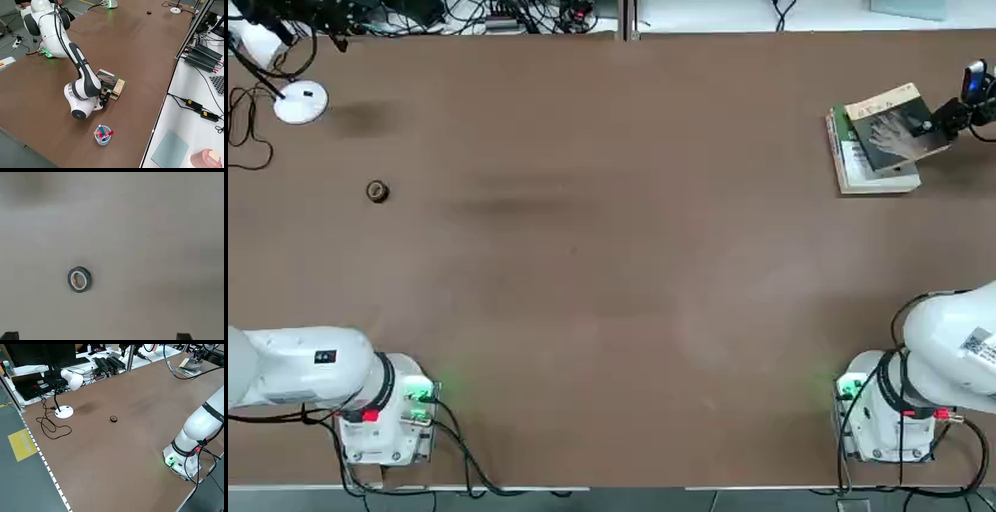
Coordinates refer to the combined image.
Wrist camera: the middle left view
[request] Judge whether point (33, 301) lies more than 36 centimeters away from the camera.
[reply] yes
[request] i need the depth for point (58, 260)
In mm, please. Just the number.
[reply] 591
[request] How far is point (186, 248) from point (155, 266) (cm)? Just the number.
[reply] 7.5
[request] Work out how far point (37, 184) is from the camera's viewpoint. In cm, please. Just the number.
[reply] 57.4
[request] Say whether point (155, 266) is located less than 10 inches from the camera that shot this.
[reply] no
